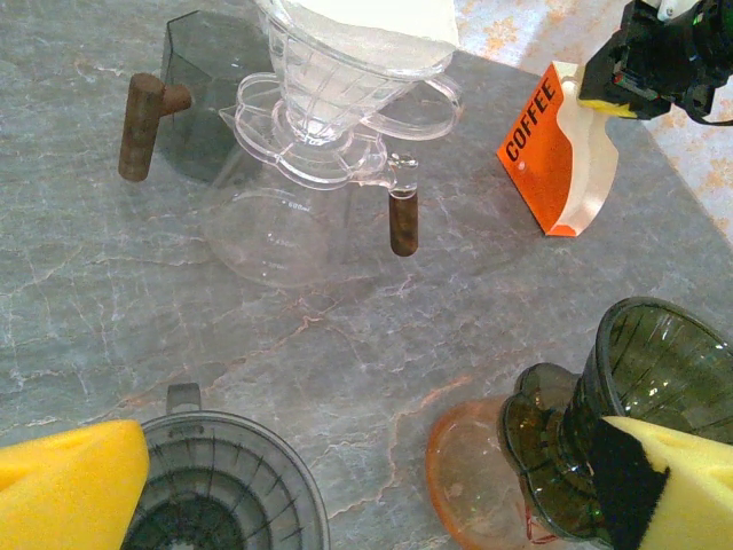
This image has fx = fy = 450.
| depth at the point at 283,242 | 36.0 centimetres |
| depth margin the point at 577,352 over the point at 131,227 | 9.8 centimetres |
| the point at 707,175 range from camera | 74.2 centimetres |
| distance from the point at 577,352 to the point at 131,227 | 39.2 centimetres |
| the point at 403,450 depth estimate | 30.3 centimetres |
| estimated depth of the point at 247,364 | 29.5 centimetres |
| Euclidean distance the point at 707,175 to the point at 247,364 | 82.0 centimetres |
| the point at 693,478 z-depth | 6.6 centimetres |
